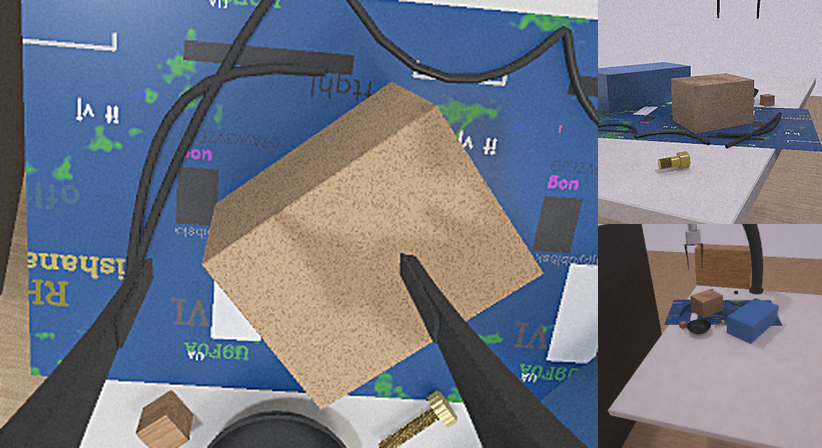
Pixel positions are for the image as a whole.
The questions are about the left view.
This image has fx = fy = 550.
If the end effector wanted to touch the cube located at (164,424), how should it shift along each of its own axes?
Left by 76mm, down by 209mm and forward by 188mm.
Relative to the fingertips, is the bolt or the box located at (350,236) nearer?
The box.
